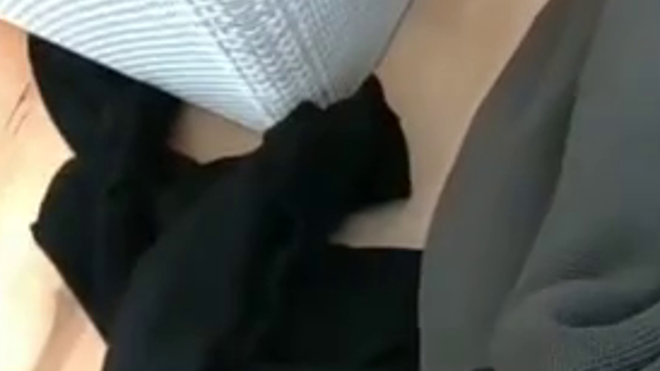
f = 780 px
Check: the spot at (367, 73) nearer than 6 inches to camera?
No
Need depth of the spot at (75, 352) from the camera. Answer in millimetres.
374 millimetres
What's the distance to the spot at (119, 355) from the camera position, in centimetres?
27.5 centimetres
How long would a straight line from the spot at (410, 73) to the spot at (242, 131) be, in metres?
0.087 metres
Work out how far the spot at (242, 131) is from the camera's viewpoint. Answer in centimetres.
39.6 centimetres
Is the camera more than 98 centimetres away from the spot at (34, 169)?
No
